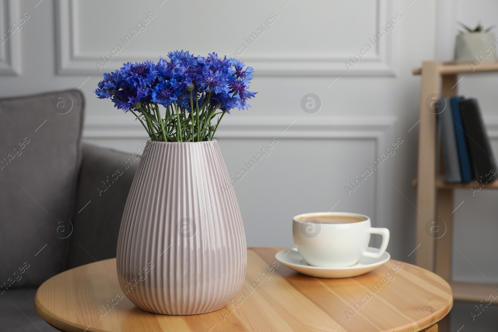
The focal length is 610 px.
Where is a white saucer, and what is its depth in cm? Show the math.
Pixel: (331, 272)
Edge pixels: (277, 259), (388, 259)
Span in pixels = 388 - 277 = 111 px
True span ≈ 16.5 cm
Depth = focal length × true span / span in pixels = 610 × 16.5 / 111 = 90.7 cm
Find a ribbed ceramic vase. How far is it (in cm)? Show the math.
Pixel: (180, 231)
Edge pixels: (180, 313), (182, 143)
Span in pixels = √((182 - 180)² + (313 - 143)²) = 170 px
True span ≈ 21.2 cm
Depth = focal length × true span / span in pixels = 610 × 21.2 / 170 = 76.1 cm
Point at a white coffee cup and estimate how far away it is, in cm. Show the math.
Pixel: (335, 238)
Edge pixels: (293, 235), (388, 241)
Span in pixels = √((388 - 293)² + (241 - 235)²) = 95 px
True span ≈ 13.9 cm
Depth = focal length × true span / span in pixels = 610 × 13.9 / 95 = 89.3 cm
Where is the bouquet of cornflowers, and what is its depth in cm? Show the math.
Pixel: (179, 94)
Edge pixels: (98, 96), (255, 93)
Span in pixels = √((255 - 98)² + (96 - 93)²) = 157 px
True span ≈ 19.5 cm
Depth = focal length × true span / span in pixels = 610 × 19.5 / 157 = 75.8 cm
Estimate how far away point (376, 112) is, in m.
1.573
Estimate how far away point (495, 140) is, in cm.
155.0
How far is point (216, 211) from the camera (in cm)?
76.1
